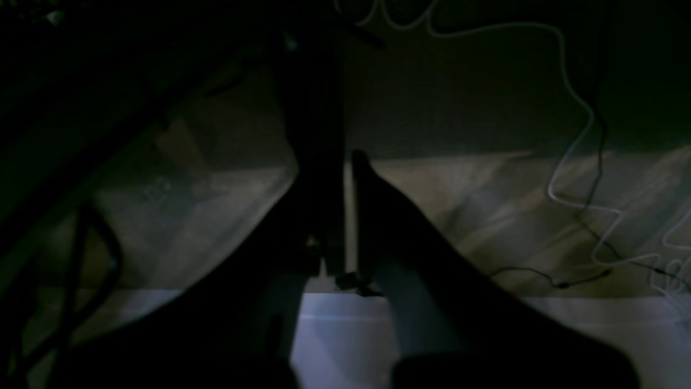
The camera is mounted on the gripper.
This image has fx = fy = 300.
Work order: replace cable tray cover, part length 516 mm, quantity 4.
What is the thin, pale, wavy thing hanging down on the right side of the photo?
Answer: A thin cable or cord
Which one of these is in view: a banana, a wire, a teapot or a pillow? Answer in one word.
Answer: Wire
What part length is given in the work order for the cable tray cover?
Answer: 516 mm
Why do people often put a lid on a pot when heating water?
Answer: A lid keeps the heat in, so the water boils sooner.
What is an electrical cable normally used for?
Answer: Carrying power or signals
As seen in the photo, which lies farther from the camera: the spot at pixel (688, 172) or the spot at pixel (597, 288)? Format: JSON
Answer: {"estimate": "spot at pixel (597, 288)"}
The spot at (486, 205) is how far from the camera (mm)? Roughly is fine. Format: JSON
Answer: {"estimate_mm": 810}
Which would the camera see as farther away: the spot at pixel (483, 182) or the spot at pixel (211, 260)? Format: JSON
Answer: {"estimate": "spot at pixel (211, 260)"}
